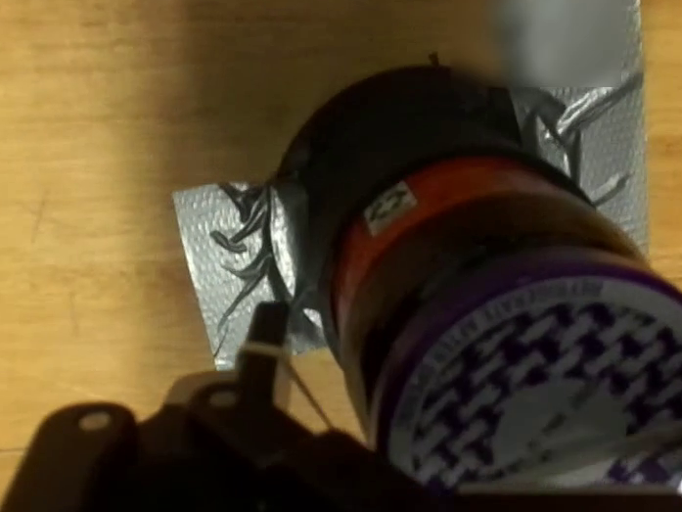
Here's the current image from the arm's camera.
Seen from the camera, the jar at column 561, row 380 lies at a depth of 0.13 m.
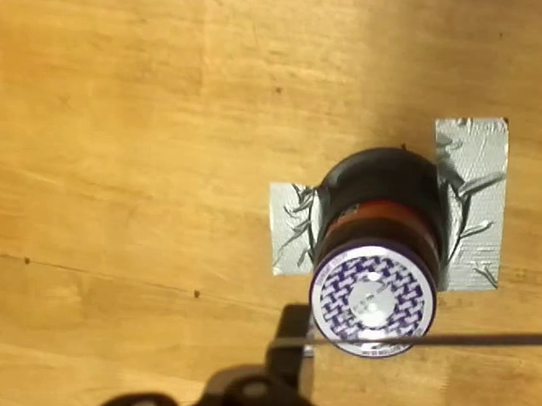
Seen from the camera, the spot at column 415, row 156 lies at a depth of 0.42 m.
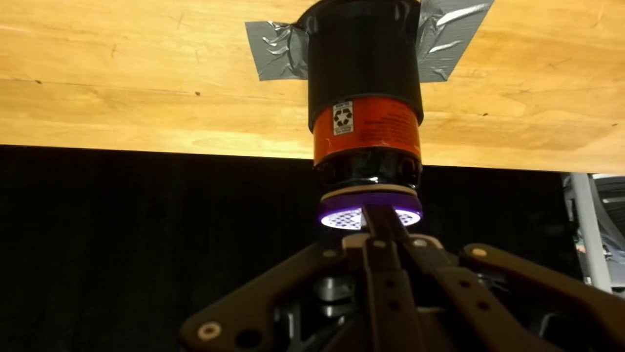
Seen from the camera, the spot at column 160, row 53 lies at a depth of 0.28 m.
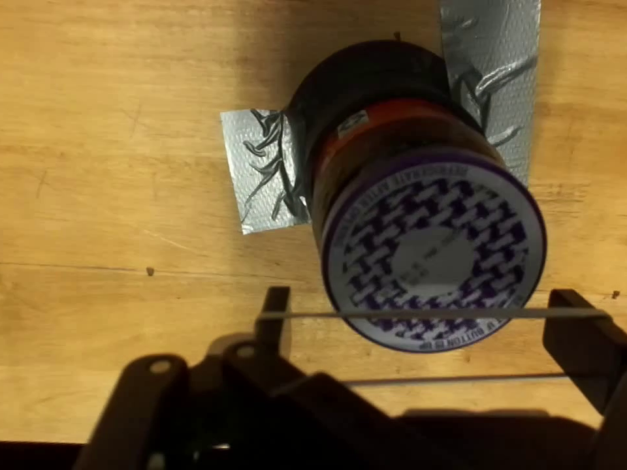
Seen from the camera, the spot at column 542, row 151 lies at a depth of 0.26 m.
